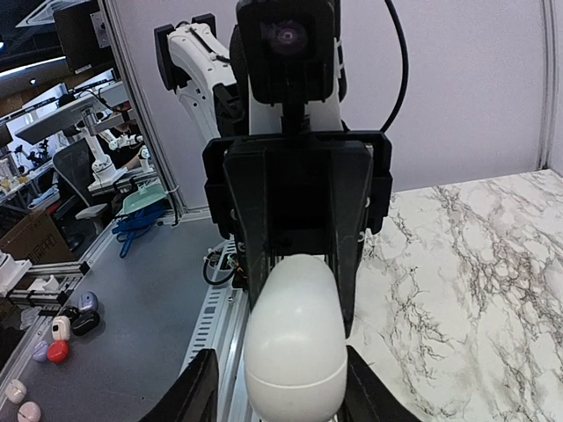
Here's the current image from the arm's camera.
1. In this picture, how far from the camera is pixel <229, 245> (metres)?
0.62 meters
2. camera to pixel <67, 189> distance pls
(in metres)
2.80 meters
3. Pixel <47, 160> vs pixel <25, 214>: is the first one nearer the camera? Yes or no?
No
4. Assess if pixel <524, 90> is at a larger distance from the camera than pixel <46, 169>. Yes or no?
No
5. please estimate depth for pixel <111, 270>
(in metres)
0.64 meters
